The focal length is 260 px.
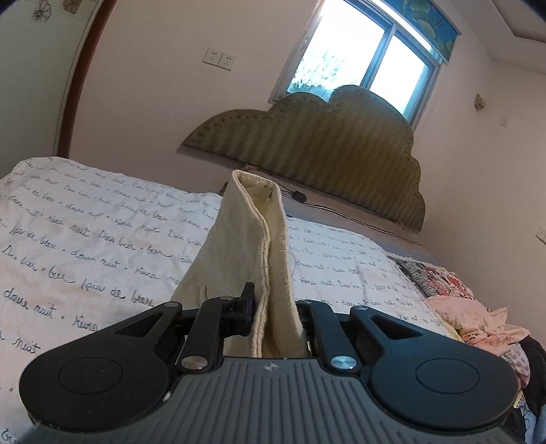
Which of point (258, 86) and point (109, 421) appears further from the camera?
point (258, 86)

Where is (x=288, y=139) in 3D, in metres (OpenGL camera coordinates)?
(0.105, 0.554, -1.508)

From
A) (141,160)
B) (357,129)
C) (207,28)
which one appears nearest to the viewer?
(207,28)

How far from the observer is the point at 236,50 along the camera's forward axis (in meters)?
1.206

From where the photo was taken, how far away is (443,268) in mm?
1395

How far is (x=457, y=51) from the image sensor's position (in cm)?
140.5

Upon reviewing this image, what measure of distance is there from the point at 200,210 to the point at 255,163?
3.050 ft

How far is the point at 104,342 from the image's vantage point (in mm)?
61

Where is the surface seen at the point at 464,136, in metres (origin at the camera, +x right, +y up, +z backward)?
(1.879, 0.912, -1.847)

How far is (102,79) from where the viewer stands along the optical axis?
1.044 metres

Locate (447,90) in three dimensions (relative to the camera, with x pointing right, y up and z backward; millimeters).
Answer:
(1536, 1214, -1600)

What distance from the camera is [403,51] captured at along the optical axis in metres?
1.454

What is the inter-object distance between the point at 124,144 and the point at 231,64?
30.86 inches

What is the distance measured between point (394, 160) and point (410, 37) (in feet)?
3.477

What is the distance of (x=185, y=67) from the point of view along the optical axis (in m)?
1.174

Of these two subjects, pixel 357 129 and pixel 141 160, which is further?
pixel 357 129

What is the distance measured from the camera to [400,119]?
5.348 ft

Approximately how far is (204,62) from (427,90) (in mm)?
1731

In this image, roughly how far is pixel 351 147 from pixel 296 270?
4.289 feet

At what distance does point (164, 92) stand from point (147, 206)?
1001 millimetres

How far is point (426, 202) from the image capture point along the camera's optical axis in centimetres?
211.1

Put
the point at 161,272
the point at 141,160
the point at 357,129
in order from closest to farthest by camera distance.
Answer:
the point at 161,272
the point at 141,160
the point at 357,129

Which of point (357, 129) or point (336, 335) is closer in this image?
point (336, 335)
